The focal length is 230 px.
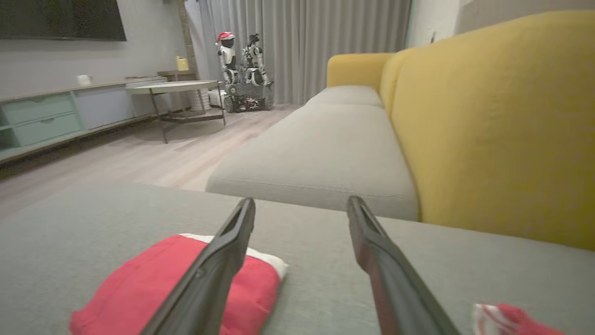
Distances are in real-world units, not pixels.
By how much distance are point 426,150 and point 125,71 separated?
9.982 feet

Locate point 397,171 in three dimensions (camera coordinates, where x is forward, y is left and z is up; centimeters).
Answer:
(58.9, -25.7, 3.7)

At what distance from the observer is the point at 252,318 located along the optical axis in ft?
0.625

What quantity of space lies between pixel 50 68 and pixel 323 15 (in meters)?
3.051

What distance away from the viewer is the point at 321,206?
0.534m

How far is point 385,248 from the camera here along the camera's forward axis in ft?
0.256

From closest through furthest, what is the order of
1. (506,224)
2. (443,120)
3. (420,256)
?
(420,256), (506,224), (443,120)

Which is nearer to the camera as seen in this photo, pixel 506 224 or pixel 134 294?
pixel 134 294

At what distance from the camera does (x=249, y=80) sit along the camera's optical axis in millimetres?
3247

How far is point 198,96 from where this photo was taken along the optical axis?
10.057 feet

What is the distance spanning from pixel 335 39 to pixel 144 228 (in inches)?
142.83

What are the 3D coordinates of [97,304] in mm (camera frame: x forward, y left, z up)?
(193, 175, -104)

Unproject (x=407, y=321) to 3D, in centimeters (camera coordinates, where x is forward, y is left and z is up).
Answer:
(5.7, -2.8, -3.4)

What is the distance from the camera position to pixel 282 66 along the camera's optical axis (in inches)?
138.01

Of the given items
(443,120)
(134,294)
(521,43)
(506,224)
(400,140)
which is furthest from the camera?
(400,140)

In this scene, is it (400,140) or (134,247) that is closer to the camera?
(134,247)

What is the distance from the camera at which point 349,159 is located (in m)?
0.620

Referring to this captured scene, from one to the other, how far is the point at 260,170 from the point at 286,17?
349.4 cm

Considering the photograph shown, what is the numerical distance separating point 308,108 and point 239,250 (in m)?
1.296

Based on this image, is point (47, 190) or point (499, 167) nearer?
point (499, 167)

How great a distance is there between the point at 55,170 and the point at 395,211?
86.31 inches

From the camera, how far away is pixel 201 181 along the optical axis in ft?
4.386

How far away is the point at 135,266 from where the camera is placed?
221 millimetres
